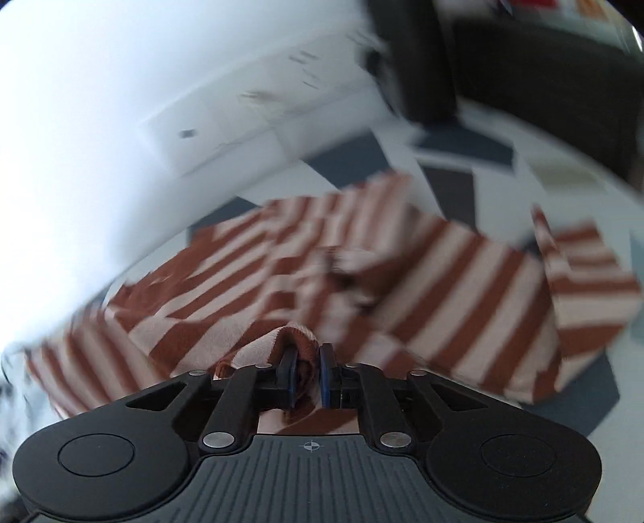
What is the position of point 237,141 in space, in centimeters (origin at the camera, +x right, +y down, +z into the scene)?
(-9.0, -17.8, 35.1)

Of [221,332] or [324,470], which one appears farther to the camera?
[221,332]

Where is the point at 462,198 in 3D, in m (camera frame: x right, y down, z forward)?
(0.135, -0.071, 0.231)

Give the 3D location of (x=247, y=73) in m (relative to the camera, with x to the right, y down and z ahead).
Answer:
(-0.073, -0.252, 0.300)

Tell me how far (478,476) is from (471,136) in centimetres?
35.0

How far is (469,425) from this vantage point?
56 millimetres

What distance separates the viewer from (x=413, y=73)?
0.285m

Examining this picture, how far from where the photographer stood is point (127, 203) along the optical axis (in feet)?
1.144

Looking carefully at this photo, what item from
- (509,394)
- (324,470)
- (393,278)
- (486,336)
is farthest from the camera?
(393,278)

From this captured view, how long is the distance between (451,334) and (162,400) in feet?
0.493

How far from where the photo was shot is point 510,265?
0.565 feet

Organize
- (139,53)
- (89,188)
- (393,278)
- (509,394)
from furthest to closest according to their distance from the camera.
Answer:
(89,188)
(139,53)
(393,278)
(509,394)

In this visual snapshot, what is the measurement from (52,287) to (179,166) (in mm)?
306

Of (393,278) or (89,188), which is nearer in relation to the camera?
(393,278)

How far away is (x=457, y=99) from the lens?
0.346 meters

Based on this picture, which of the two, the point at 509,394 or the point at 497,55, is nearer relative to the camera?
the point at 509,394

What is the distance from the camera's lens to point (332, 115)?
1.207 feet

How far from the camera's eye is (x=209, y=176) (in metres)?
0.370

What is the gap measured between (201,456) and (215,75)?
38.0 centimetres

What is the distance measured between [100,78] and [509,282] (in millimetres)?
458

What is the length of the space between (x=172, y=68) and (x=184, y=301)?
0.276 meters

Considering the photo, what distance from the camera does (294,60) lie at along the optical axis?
305mm

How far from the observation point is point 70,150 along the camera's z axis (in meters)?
0.272
